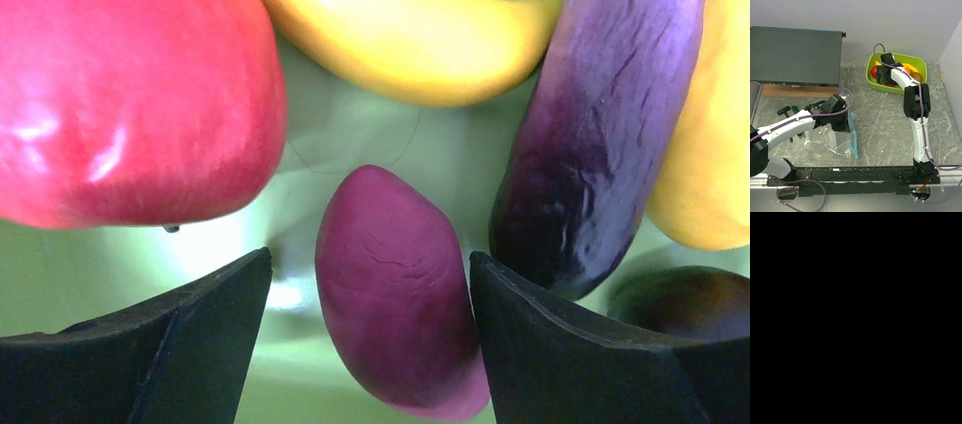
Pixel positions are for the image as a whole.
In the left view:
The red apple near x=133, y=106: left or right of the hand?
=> left
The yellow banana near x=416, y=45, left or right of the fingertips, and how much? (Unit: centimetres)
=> 1.5 centimetres right
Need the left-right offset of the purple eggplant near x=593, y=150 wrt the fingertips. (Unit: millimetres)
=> 65 millimetres right
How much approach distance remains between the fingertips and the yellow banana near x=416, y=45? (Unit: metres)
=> around 0.019 metres
